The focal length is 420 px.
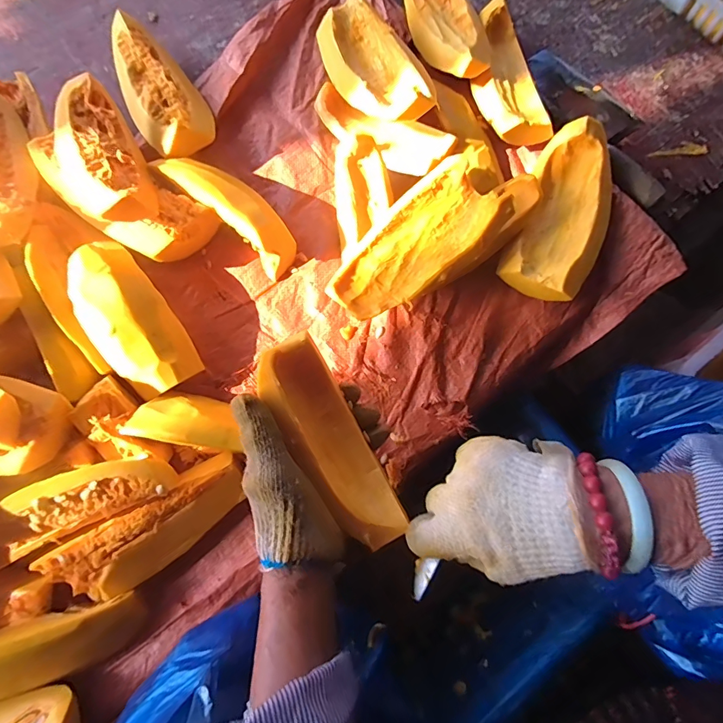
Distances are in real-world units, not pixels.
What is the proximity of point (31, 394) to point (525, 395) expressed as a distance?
49.1 cm

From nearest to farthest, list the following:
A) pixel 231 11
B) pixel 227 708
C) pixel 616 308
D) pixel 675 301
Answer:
pixel 227 708
pixel 616 308
pixel 231 11
pixel 675 301

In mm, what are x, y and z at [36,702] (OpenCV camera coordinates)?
(-265, 280, 363)

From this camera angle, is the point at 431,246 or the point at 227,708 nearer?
the point at 227,708

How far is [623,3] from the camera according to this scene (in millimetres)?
554

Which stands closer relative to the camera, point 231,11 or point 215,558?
point 215,558

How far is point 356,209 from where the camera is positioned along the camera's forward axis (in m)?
0.46

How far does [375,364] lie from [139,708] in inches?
12.81

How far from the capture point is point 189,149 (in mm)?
447

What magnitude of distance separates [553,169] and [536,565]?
42.2cm

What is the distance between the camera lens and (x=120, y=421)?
389 millimetres

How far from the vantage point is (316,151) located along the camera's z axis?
0.50 m

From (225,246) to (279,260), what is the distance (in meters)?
0.07

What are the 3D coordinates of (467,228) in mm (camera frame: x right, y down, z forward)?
(108, -136, 421)

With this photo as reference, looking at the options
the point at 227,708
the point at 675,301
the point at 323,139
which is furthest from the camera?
the point at 675,301

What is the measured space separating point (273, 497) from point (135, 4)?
66.3 cm

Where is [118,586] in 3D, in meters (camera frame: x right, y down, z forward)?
(-0.213, 0.198, 0.384)

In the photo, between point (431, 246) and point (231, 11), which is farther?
point (231, 11)

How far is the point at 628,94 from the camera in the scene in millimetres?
521

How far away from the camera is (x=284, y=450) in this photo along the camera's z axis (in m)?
0.32

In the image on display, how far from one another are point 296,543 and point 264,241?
0.28 metres

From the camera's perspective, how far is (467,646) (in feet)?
1.61

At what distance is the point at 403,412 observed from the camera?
440mm
